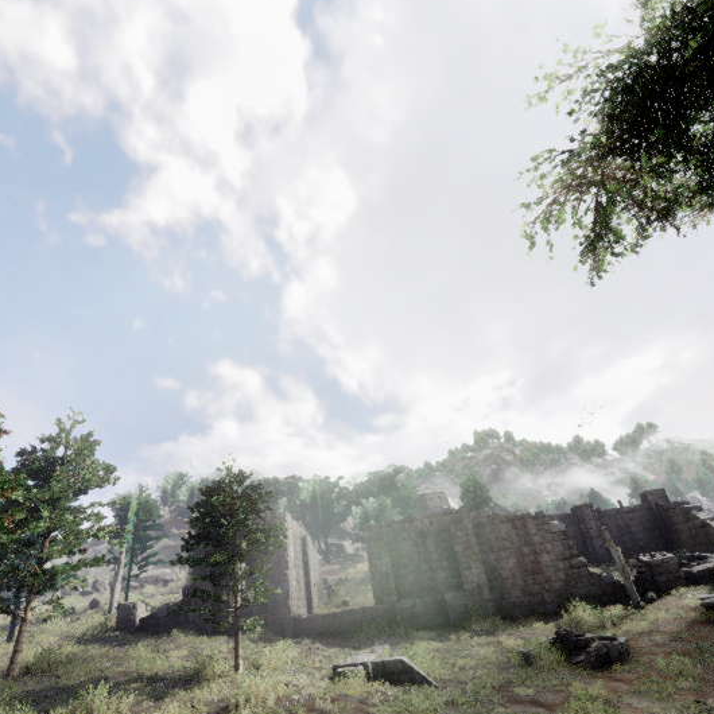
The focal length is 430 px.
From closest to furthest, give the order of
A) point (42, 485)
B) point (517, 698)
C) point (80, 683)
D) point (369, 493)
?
point (517, 698), point (80, 683), point (42, 485), point (369, 493)

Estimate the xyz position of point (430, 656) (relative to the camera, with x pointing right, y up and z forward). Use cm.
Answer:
(293, -1220, 1685)

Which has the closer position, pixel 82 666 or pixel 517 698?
pixel 517 698

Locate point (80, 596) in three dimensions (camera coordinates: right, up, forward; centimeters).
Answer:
(-3188, -2777, 4682)

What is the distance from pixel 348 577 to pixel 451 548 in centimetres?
2221

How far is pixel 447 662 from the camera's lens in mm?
16229

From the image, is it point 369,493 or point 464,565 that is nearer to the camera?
point 464,565

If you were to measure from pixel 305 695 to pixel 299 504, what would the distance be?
56.8 meters

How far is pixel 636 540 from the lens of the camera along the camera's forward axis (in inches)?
1208

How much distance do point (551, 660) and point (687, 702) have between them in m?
4.49

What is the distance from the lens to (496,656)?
16.4 metres

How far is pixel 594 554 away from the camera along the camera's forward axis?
3058 centimetres

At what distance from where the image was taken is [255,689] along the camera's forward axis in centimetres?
1209

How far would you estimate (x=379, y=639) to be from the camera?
21.1 m

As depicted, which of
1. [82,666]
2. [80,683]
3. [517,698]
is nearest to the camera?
[517,698]

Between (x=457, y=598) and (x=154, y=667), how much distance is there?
15164 mm

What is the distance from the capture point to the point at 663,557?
22173 millimetres

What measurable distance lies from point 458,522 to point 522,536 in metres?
3.47

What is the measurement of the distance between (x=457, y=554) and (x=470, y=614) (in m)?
3.04

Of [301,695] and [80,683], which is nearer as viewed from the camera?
[301,695]

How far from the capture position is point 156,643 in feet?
67.1

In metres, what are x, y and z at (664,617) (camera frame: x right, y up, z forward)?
(12.48, -10.73, 17.46)

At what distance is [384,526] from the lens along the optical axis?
25.6 metres
